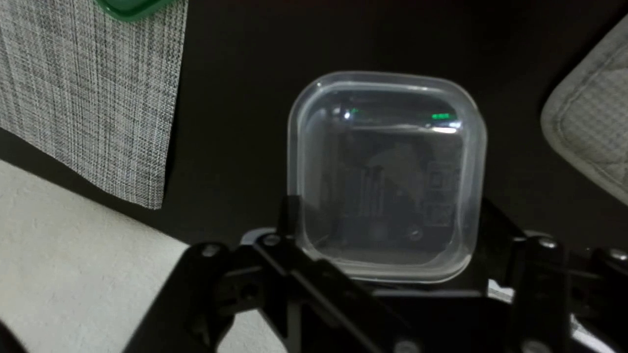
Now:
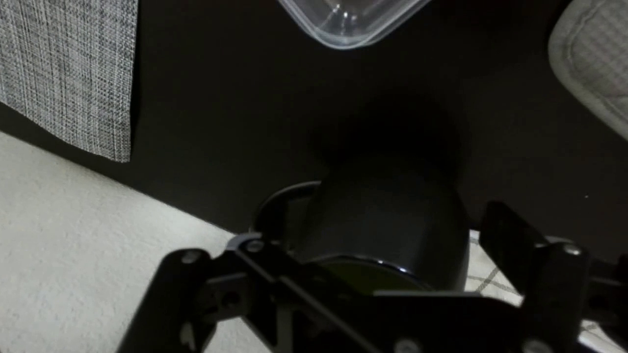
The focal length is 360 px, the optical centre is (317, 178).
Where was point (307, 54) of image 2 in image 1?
hidden
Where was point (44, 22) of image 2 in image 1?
[95, 91]
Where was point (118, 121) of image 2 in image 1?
[154, 174]
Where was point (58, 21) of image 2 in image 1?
[108, 91]
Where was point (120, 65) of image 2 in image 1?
[160, 128]
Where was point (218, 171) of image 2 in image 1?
[243, 219]
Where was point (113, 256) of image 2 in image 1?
[144, 298]
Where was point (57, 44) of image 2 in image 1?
[105, 109]
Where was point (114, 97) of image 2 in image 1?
[152, 154]
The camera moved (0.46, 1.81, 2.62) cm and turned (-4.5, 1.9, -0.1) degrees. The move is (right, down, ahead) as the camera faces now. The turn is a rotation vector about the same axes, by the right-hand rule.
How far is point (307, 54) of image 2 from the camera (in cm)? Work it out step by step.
Match in image 1: hidden, so can't triangulate
Estimated depth ≈ 23.0 cm
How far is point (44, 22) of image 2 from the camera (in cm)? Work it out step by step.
Match in image 1: (95, 91)
Lens distortion: small
Corrected for the turn = (95, 91) rotated by (4.5, -1.9, 0.1) degrees = (73, 58)
Parallax in y = 58 − 22 = 36 px
Pixels from centre = 58 − 178 = -120 px
Depth = (focal length × move down − pixels from centre × move ahead) ÷ parallax = (360 × 1.81 − (-120) × 2.62) ÷ 36 = (651.6 − (-314.4)) ÷ 36 = 966 ÷ 36 = 26.8 cm
